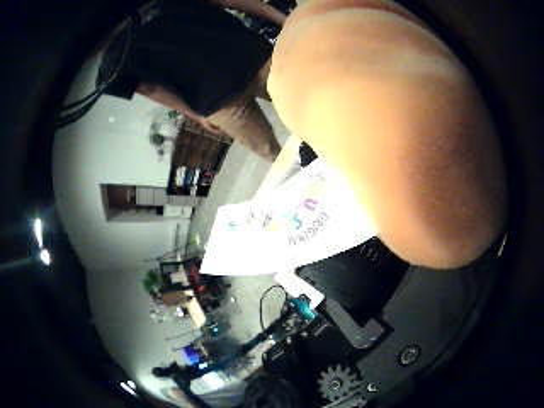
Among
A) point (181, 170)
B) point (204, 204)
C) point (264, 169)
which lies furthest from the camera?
point (204, 204)

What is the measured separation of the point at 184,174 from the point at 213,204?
2.444ft

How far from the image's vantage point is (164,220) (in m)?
2.468

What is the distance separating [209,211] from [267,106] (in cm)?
204.9

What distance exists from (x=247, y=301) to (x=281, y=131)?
2307 mm

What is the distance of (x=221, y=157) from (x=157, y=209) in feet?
6.493

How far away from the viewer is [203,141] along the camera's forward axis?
5.515 ft

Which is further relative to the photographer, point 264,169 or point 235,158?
point 235,158

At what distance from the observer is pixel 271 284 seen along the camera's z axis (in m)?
1.296

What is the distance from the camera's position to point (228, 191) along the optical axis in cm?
189.8

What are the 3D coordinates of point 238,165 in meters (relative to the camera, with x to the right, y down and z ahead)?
(-0.455, -0.491, 1.749)

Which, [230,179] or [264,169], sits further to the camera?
[230,179]

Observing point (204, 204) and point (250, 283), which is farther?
point (204, 204)

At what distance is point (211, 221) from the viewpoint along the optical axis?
2255mm

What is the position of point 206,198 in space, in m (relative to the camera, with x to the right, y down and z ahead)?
(-1.328, -0.049, 2.469)

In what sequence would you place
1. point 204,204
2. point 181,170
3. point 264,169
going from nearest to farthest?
point 264,169, point 181,170, point 204,204

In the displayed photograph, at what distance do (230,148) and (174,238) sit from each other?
2.892 metres

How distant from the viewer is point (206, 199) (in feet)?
8.091

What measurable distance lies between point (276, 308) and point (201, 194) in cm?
229.6

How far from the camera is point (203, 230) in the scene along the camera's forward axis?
100.67 inches

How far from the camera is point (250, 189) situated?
155.1 centimetres

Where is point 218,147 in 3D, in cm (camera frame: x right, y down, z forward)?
(-84.0, -85.5, 187.1)

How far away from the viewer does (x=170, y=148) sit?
1.635m
